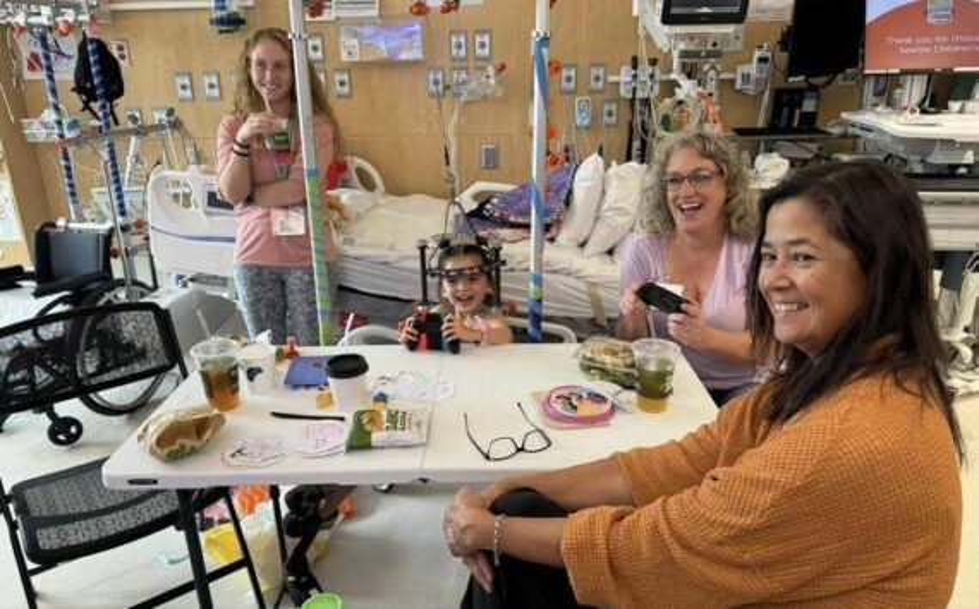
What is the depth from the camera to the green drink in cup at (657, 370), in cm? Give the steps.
Edges: (652, 338), (659, 413)
Physical size parallel to the image plane: about 15.4 cm
Apparent size = sqrt((659 - 652)^2 + (413 - 338)^2) = 75 px
Focal length: about 650 px
Distance = focal length * physical size / apparent size = 650 * 15.4 / 75 = 133.5 cm
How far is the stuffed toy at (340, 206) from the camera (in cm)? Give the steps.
Edges: (326, 193), (348, 220)
Physical size parallel to the image plane: about 15.7 cm
Apparent size = sqrt((348 - 326)^2 + (220 - 193)^2) = 35 px
Distance = focal length * physical size / apparent size = 650 * 15.7 / 35 = 291.6 cm
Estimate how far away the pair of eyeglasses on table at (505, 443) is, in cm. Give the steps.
Edges: (469, 442), (542, 427)
Physical size parallel to the image plane: about 14.1 cm
Apparent size = sqrt((542 - 469)^2 + (442 - 427)^2) = 75 px
Distance = focal length * physical size / apparent size = 650 * 14.1 / 75 = 122.2 cm
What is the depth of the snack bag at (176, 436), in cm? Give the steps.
Edges: (138, 442), (224, 416)
Physical size parallel to the image plane: about 16.8 cm
Apparent size = sqrt((224 - 138)^2 + (442 - 416)^2) = 90 px
Distance = focal length * physical size / apparent size = 650 * 16.8 / 90 = 121.3 cm
